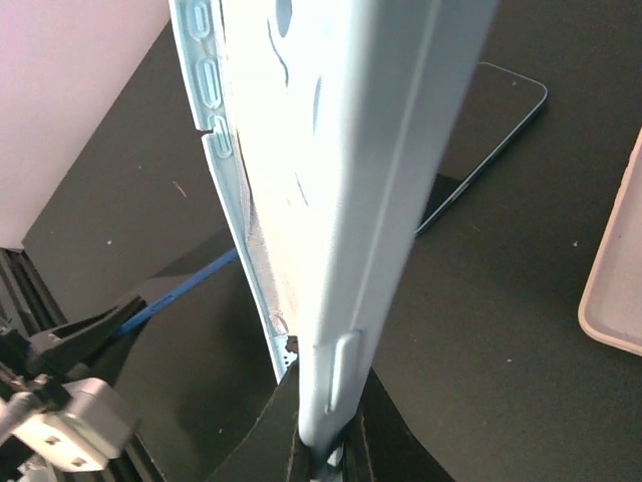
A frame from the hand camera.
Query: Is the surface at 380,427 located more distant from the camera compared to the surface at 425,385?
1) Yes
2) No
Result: 2) No
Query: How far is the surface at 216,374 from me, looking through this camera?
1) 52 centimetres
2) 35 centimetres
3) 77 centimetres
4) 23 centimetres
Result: 2) 35 centimetres
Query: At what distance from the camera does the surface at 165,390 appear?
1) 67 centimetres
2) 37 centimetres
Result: 2) 37 centimetres
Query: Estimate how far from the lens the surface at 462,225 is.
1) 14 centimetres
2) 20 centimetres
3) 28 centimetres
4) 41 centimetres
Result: 3) 28 centimetres
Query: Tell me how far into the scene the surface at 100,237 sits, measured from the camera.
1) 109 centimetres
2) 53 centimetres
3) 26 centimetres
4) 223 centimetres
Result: 2) 53 centimetres
